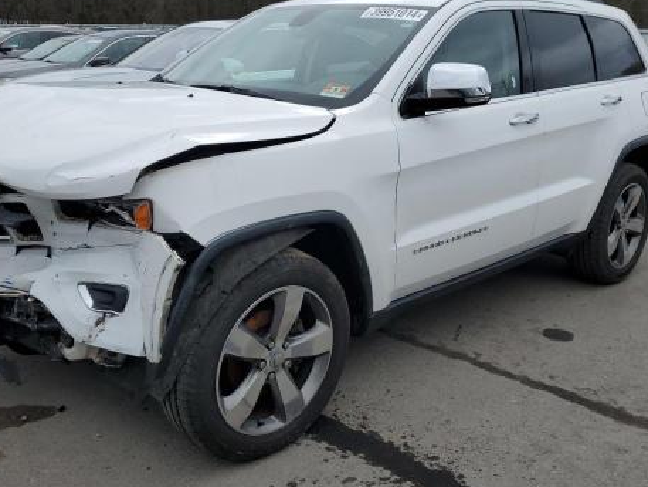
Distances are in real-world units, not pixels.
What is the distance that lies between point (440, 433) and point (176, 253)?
1486 millimetres

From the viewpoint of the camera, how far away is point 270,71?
12.3 ft

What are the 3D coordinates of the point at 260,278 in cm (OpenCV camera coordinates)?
(-24, 13, 282)

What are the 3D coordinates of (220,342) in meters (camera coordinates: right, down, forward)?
(-0.37, 0.36, 2.72)

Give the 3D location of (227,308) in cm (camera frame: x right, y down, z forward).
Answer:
(-35, 24, 272)

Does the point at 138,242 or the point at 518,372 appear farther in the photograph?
the point at 518,372

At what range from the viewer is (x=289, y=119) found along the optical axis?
3.01 meters

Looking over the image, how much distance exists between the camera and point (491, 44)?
3.96 meters

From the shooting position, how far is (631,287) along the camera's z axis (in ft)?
17.2

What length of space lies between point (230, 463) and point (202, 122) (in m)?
1.35

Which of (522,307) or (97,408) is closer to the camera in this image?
(97,408)

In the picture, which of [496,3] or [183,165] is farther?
[496,3]

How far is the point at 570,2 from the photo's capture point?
4.69 metres

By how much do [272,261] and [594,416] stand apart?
171 cm

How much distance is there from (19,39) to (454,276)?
1761 centimetres

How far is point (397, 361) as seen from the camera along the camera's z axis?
13.1 ft

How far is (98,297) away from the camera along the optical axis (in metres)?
2.64

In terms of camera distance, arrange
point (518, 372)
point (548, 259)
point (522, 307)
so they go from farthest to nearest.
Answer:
point (548, 259) → point (522, 307) → point (518, 372)

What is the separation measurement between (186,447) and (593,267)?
122 inches

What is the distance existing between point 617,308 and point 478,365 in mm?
1371

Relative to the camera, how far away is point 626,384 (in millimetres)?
3819

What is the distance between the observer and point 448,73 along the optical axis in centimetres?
322

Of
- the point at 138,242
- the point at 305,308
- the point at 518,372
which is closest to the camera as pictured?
the point at 138,242
